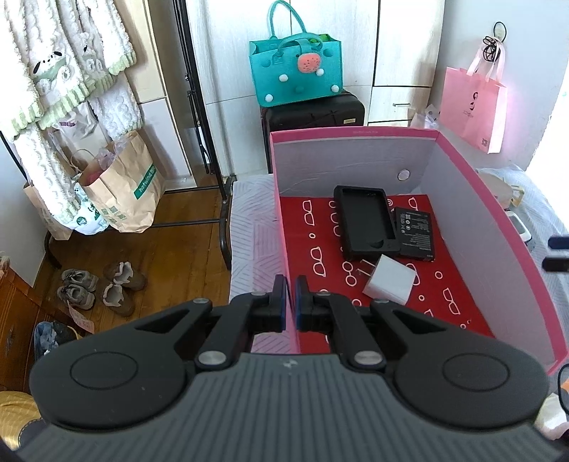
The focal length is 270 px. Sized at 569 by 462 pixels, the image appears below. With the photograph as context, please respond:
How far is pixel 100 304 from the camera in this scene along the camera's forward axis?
2.982ft

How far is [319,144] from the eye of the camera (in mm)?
279

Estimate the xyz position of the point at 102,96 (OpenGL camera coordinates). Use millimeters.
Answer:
(-724, 480, -768)

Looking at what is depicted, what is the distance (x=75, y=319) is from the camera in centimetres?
71.2

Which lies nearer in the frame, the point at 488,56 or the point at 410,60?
the point at 488,56

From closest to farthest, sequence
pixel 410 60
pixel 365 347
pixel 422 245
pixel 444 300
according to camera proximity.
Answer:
pixel 365 347, pixel 444 300, pixel 422 245, pixel 410 60

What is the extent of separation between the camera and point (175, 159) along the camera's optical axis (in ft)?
3.977

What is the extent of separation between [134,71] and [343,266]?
1104 mm

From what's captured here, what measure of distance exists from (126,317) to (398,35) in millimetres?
1628

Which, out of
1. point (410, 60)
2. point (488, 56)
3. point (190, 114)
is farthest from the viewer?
point (190, 114)

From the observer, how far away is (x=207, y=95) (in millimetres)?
916

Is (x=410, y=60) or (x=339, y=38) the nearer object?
(x=339, y=38)

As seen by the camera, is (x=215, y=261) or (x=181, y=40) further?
(x=215, y=261)

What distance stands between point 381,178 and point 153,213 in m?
0.970

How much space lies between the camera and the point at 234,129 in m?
1.052

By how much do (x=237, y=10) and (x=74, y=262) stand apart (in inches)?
53.60

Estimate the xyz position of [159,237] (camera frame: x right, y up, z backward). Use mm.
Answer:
(-615, -84, -1171)

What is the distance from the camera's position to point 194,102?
0.925 metres

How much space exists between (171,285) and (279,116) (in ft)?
2.557

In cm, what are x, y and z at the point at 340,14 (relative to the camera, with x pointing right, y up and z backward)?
(19.6, 76.8, -76.3)

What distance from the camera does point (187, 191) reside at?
1349mm

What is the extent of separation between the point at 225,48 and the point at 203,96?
206 millimetres

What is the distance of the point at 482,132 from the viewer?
74.4 cm
